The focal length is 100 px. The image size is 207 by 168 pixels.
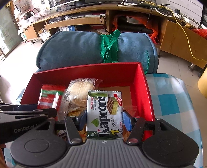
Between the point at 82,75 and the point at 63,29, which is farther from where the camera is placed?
the point at 63,29

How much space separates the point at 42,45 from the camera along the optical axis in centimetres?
113.3

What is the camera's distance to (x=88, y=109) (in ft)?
0.444

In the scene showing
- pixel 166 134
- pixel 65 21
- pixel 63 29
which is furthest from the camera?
pixel 63 29

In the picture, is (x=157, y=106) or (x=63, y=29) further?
(x=63, y=29)

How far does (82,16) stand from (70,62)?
61.6 cm

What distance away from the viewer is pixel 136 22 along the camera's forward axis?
60.0 centimetres

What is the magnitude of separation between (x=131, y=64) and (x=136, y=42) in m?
0.118

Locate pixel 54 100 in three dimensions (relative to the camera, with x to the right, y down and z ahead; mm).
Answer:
(-102, 34, 179)

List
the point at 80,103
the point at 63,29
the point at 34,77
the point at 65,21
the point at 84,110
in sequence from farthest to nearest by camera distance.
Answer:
the point at 63,29, the point at 65,21, the point at 34,77, the point at 80,103, the point at 84,110

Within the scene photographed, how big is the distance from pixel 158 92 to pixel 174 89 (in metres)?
0.056

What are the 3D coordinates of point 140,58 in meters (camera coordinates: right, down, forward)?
(0.098, -0.070, 0.241)

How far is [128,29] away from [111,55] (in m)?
0.534

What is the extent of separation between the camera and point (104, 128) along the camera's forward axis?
0.404ft

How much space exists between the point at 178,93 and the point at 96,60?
244 millimetres

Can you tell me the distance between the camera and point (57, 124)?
0.079 meters

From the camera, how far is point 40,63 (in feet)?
0.748

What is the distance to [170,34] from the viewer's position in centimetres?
45.2

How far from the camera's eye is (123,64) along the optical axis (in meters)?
0.197

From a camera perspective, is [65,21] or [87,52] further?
[65,21]

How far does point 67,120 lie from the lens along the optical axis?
0.085 metres

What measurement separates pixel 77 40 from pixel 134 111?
9.88 inches

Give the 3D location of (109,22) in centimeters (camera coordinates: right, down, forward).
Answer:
(4.5, -45.7, 61.0)
